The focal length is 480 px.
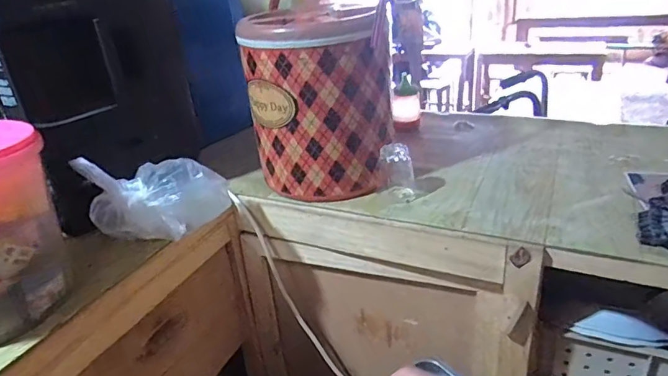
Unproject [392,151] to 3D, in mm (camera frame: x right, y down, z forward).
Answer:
(105, -66, 855)

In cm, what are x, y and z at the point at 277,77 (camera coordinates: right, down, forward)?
(-9.5, -18.5, 79.6)

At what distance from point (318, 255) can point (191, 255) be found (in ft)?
0.784

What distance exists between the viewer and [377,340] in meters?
0.980

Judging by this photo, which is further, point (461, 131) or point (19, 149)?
point (461, 131)

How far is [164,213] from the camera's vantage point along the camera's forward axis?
0.768m

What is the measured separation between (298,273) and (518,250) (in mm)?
447

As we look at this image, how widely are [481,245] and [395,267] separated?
17.2 centimetres

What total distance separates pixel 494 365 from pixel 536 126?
1.936ft

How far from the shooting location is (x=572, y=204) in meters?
0.816

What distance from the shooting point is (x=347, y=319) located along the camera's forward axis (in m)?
0.996

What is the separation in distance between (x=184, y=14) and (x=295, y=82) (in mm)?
528

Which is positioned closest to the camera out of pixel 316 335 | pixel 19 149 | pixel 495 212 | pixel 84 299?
pixel 19 149

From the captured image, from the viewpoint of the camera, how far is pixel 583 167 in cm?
95.5

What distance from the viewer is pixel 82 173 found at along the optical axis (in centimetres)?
75.7

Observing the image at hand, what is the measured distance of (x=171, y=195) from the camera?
764 millimetres

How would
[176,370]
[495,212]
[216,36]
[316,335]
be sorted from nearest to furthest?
[495,212]
[176,370]
[316,335]
[216,36]

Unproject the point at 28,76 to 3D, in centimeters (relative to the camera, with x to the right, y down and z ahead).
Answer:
(-47.5, -17.5, 74.2)

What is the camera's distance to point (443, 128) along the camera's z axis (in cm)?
116.3

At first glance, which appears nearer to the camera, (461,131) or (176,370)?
(176,370)

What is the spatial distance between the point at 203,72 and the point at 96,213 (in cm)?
58.3

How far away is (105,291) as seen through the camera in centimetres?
73.6

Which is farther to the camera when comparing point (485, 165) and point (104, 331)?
point (485, 165)
